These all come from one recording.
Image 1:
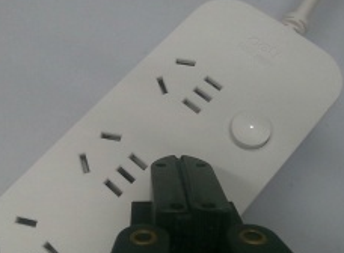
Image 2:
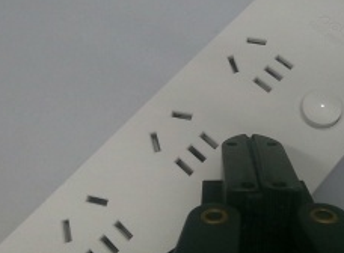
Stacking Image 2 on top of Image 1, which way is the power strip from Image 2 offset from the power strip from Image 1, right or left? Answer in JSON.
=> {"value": "right"}
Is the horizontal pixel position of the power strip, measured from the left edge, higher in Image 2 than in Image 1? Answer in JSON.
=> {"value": "yes"}
